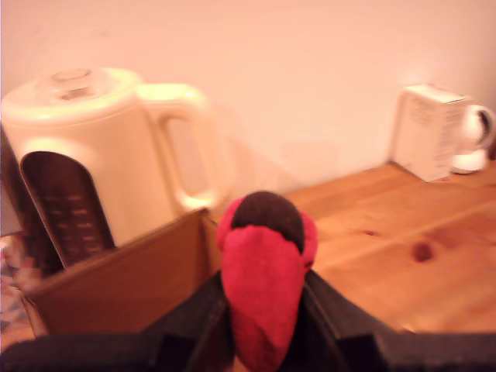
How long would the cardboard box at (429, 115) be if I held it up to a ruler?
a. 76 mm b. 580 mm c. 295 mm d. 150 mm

d.

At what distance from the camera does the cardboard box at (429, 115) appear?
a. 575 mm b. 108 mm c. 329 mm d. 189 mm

a.

